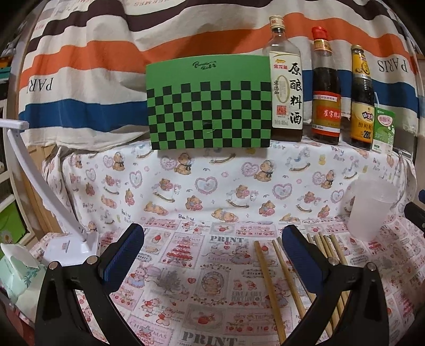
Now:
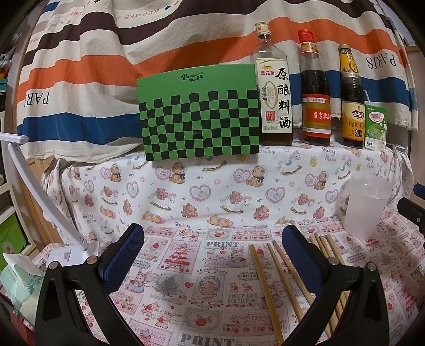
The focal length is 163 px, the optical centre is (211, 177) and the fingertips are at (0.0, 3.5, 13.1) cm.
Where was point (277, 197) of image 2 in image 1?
[284, 193]
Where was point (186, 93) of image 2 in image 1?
[197, 82]
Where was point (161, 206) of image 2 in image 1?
[165, 197]
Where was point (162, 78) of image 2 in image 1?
[173, 65]
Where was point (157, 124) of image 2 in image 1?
[165, 111]
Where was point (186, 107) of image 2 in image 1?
[196, 96]
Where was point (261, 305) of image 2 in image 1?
[265, 304]
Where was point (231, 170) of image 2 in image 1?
[239, 163]
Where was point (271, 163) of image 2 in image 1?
[280, 159]
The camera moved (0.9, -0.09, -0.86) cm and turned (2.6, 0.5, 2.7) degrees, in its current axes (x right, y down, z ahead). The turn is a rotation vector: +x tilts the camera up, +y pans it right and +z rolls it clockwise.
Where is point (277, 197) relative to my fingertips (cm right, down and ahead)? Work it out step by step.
In image 1: (284, 193)
Lens distortion: small
With the camera's turn undone = (284, 193) rotated by (-2.6, -0.5, -2.7) degrees = (284, 197)
Shift in x = 284 - 277 = 7 px, too small to triangulate
Depth by eye ≈ 27.5 cm
Right of the camera ≈ 11.8 cm
Down from the camera ≈ 3.5 cm
Offset = (right, down, depth) - fingertips = (11.8, 3.5, 27.5) - (0.0, 3.5, 13.1) = (11.8, 0.0, 14.4) cm
Is that point where the fingertips would close? no
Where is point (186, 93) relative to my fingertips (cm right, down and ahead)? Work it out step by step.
In image 1: (197, 82)
Lens distortion: too large to triangulate
Depth by eye ≈ 20.3 cm
Right of the camera ≈ -3.4 cm
Down from the camera ≈ -11.6 cm
Offset = (right, down, depth) - fingertips = (-3.4, -11.6, 20.3) - (0.0, 3.5, 13.1) = (-3.4, -15.1, 7.2) cm
Is that point where the fingertips would close? no
